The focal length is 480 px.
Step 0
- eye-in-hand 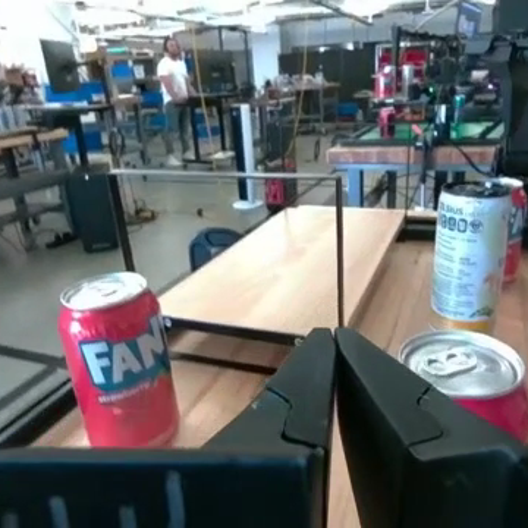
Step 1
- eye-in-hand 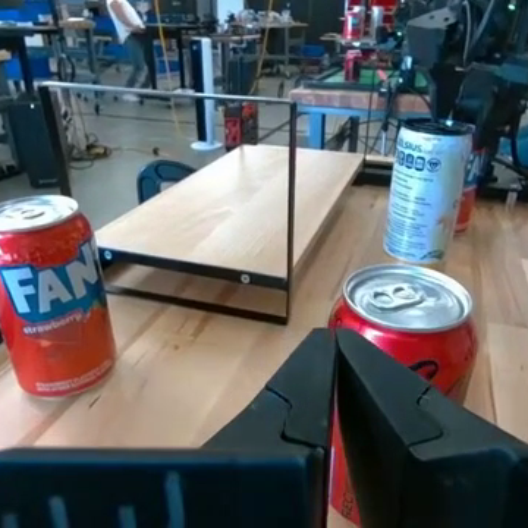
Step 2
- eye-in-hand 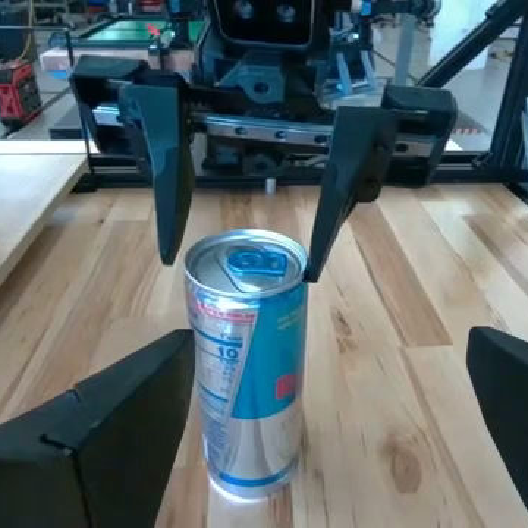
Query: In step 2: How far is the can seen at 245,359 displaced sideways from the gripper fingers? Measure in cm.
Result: Best guess: 2.9 cm to the left.
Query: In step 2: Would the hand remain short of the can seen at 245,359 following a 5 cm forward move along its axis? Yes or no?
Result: yes
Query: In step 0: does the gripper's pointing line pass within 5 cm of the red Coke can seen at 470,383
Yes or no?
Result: no
